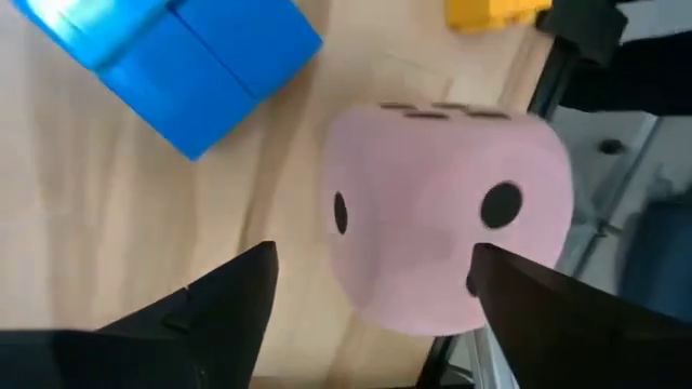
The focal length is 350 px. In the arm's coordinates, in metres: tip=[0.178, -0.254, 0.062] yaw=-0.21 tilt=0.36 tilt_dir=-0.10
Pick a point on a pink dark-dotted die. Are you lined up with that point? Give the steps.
Pink dark-dotted die: at (443, 216)
Going straight down, the gripper lands at: (352, 229)
Gap right in the image ≈ 0.023 m
Gap up in the image ≈ 0.010 m
Image right, in the arm's axes = (cos(yaw), sin(yaw)) = (cos(-0.21), sin(-0.21)) = (0.978, -0.208)
Image up, in the arm's axes = (-sin(yaw), cos(yaw)) = (0.208, 0.978)
Move = gap right · image right + gap up · image up = 0.023 · (0.978, -0.208) + 0.010 · (0.208, 0.978) = (0.025, 0.005) m
New position = tip + move = (0.178, -0.254) + (0.025, 0.005) = (0.203, -0.249) m
Distance to move = √(0.025² + 0.005²) = 0.025 m
Lined up (within 0.02 m)? 0.025 ≥ 0.02, so no
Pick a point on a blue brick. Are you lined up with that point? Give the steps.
Blue brick: at (183, 54)
Going straight down, the gripper lands at: (352, 229)
Gap right in the image ≈ -0.051 m
Gap up in the image ≈ 0.063 m
Image right, in the arm's axes = (cos(yaw), sin(yaw)) = (cos(-0.21), sin(-0.21)) = (0.978, -0.208)
Image up, in the arm's axes = (-sin(yaw), cos(yaw)) = (0.208, 0.978)
Move = gap right · image right + gap up · image up = -0.051 · (0.978, -0.208) + 0.063 · (0.208, 0.978) = (-0.037, 0.072) m
New position = tip + move = (0.178, -0.254) + (-0.037, 0.072) = (0.141, -0.182) m
Distance to move = √((-0.037)² + 0.072²) = 0.081 m
Lined up (within 0.02 m)? 0.081 ≥ 0.02, so no
